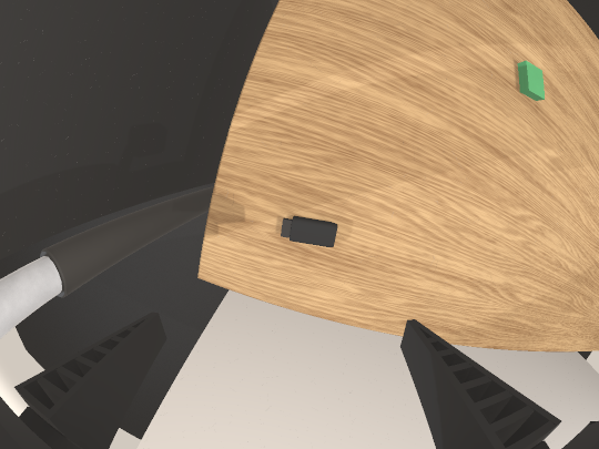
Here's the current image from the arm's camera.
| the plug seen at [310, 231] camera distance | 21.6 centimeters |
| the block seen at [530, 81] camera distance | 15.0 centimeters |
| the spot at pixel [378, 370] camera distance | 39.4 centimeters |
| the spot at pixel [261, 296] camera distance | 24.9 centimeters |
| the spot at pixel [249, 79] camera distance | 19.4 centimeters |
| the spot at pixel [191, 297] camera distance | 123.4 centimeters |
